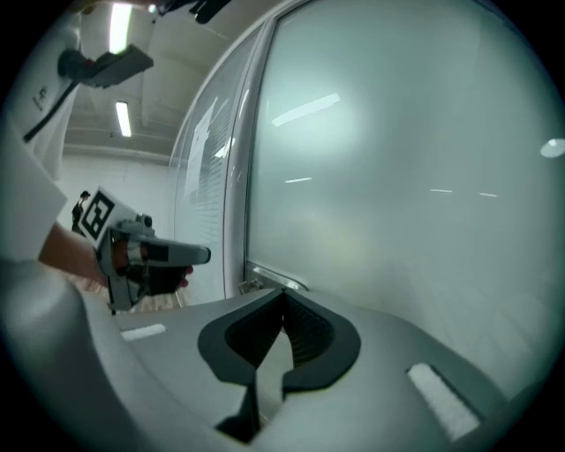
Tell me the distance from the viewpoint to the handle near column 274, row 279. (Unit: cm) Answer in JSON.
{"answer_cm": 25.2}
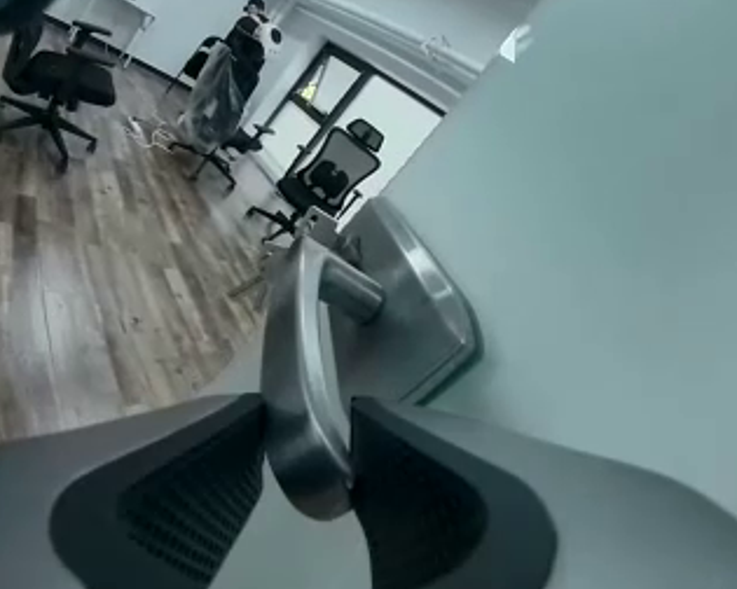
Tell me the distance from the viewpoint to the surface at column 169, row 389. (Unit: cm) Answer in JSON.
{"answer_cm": 110.4}
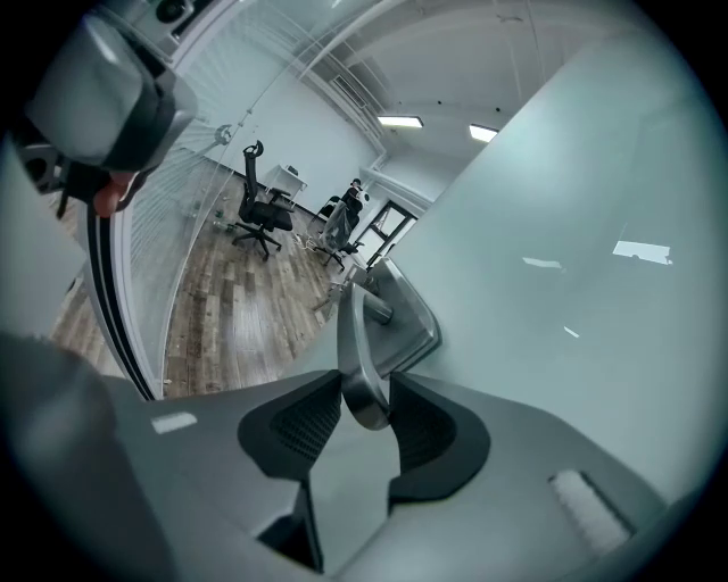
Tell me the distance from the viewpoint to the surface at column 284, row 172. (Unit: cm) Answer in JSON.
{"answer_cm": 288.0}
